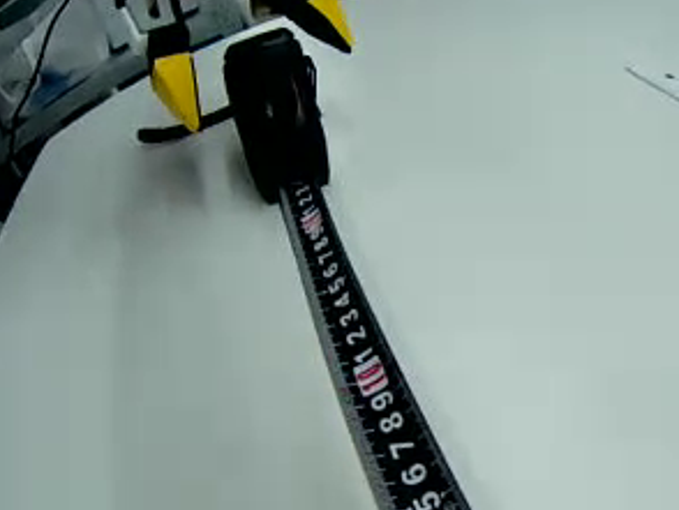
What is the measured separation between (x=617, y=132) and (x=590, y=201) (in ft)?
0.261

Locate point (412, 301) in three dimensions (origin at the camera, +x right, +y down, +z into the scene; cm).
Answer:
(3.0, 1.9, 19.9)

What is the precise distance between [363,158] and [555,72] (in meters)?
0.174

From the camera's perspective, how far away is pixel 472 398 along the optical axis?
0.159 m

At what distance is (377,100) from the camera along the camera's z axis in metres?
0.347

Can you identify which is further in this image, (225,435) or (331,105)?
(331,105)

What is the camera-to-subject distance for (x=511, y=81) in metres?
0.332

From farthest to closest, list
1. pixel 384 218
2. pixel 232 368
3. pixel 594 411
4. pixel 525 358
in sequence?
pixel 384 218 → pixel 232 368 → pixel 525 358 → pixel 594 411

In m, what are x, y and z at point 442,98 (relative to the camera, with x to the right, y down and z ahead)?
(0.064, -0.113, 0.329)

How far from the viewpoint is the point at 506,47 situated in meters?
0.391

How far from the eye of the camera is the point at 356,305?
19.1 centimetres

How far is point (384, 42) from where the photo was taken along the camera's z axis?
45.0cm

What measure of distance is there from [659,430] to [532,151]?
6.91 inches

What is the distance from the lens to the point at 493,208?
0.750 feet

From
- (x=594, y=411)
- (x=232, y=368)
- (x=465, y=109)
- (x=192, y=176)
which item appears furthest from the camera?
(x=192, y=176)

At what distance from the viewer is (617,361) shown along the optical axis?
15.3 cm

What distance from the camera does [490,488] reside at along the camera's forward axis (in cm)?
13.4

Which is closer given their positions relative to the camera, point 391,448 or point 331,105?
point 391,448

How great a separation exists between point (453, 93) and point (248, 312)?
0.702ft

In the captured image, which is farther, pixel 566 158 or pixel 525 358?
pixel 566 158

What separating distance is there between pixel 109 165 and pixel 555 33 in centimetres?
42.3

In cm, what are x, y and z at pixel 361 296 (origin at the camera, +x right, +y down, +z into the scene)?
(0.9, 1.6, 19.0)

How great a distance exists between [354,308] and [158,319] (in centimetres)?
11.0
